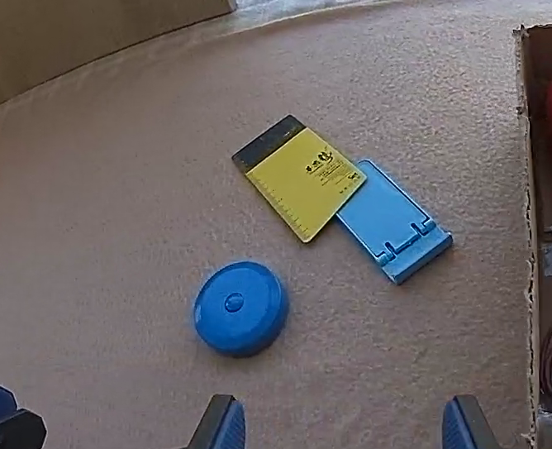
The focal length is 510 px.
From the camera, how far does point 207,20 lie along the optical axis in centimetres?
48.3

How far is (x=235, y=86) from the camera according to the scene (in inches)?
15.26

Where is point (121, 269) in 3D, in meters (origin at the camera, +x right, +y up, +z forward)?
(-0.102, -0.028, 0.324)

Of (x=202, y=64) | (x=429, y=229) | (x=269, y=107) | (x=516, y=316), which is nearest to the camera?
(x=516, y=316)

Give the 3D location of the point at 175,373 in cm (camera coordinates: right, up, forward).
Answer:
(-5.5, -7.8, 26.3)

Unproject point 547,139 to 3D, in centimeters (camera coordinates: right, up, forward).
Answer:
(14.1, 4.8, 23.9)

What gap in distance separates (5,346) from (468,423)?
1.132 feet

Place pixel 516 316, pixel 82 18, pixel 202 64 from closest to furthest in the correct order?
pixel 516 316
pixel 202 64
pixel 82 18

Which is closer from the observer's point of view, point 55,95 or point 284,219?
point 284,219

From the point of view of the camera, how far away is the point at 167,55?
469 millimetres

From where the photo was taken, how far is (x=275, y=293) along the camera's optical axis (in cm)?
25.2

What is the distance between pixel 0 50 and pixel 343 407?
22.91 inches

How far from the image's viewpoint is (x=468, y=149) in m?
0.270

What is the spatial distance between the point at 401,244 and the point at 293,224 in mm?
64

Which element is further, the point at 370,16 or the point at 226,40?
the point at 226,40

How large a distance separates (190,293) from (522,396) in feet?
0.610

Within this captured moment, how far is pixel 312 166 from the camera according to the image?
0.984ft

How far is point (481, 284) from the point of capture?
223 millimetres

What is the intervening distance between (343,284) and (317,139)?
10.3 cm

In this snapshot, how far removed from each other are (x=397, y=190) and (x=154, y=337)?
6.26 inches

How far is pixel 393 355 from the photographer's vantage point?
0.726 feet

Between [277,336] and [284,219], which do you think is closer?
[277,336]

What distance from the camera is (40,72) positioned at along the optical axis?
561 mm
